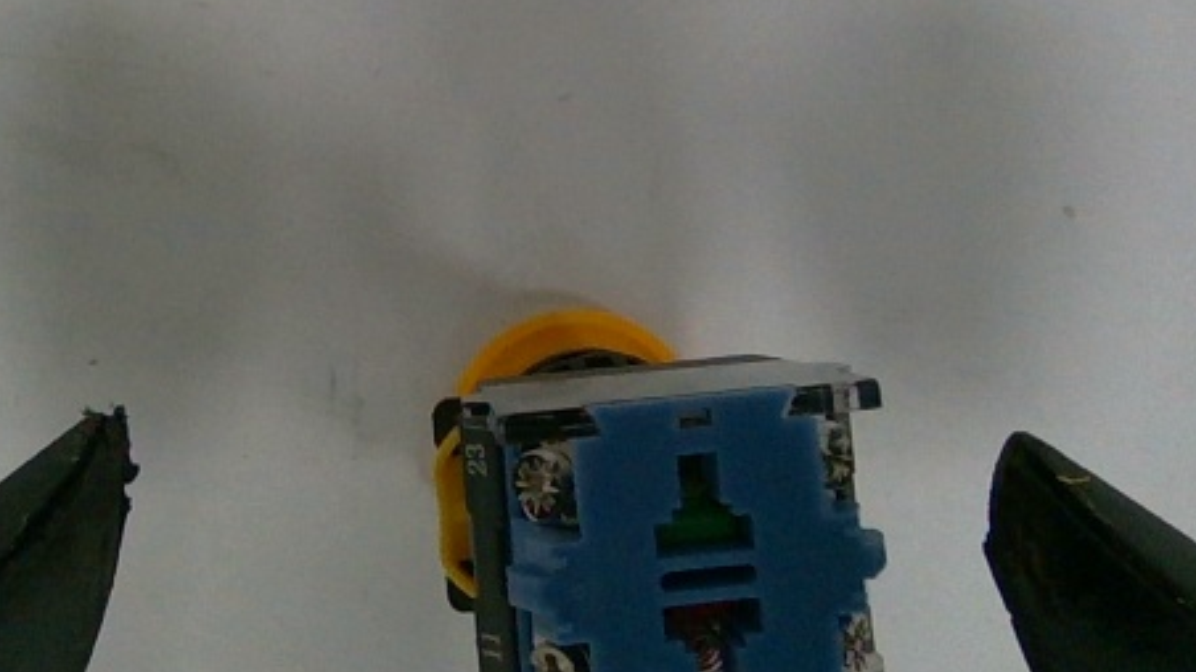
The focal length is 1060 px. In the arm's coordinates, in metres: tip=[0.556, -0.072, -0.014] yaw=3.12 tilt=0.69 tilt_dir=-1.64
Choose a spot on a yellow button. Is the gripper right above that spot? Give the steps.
Yellow button: at (691, 567)
Going straight down, the gripper lands at: (545, 423)
Error right in the image: about 0.010 m
Error up in the image: about -0.011 m
Image right, in the arm's axes = (cos(yaw), sin(yaw)) = (cos(3.12), sin(3.12)) = (-1.000, 0.022)
Image up, in the arm's axes = (-sin(yaw), cos(yaw)) = (-0.022, -1.000)
Move = error right * image right + error up * image up = 0.010 * (-1.000, 0.022) + (-0.011) * (-0.022, -1.000) = (-0.010, 0.011) m
Target = tip + move = (0.556, -0.072) + (-0.010, 0.011) = (0.546, -0.061) m
Distance to move = sqrt((-0.010)^2 + 0.011^2) = 0.015 m
Lined up (within 0.02 m)? 0.015 < 0.02, so yes
